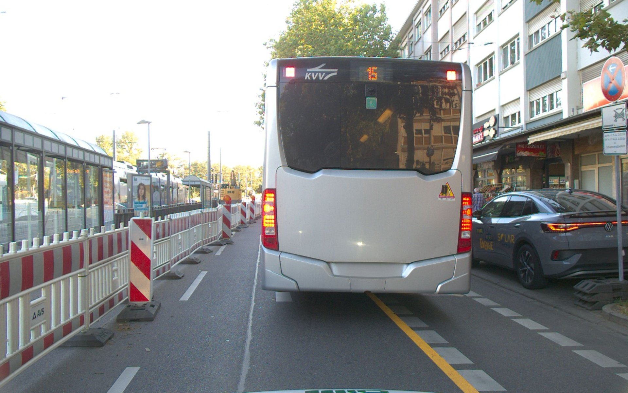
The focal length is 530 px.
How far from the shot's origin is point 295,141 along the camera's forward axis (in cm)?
609

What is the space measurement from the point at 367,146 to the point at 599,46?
3.57m

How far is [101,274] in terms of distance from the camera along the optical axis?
20.0 ft

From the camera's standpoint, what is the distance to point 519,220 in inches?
366

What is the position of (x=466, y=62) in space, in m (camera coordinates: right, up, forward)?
(1.73, 1.46, 6.19)

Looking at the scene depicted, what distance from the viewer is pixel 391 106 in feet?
19.8

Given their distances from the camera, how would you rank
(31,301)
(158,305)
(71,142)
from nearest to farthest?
(31,301) < (158,305) < (71,142)

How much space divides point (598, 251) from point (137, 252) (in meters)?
6.58

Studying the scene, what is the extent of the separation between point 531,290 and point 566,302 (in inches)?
36.1

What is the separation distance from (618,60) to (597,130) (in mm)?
11408

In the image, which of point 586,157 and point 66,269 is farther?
point 586,157

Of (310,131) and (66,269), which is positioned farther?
(310,131)

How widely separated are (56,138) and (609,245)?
11.4 metres

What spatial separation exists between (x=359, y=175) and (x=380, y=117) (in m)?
0.68

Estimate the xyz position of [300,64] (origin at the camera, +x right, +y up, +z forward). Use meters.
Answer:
(-0.22, 1.42, 6.11)

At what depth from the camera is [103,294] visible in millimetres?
5991

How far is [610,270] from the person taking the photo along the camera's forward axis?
806 cm

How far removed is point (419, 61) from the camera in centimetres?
610

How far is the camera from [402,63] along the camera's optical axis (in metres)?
6.14

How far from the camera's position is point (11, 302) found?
3.82m

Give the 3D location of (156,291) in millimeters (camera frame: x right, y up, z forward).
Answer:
(-2566, -1470, 8332)

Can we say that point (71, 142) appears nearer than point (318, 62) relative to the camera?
No

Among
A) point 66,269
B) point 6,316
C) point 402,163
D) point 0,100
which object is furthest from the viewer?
point 0,100
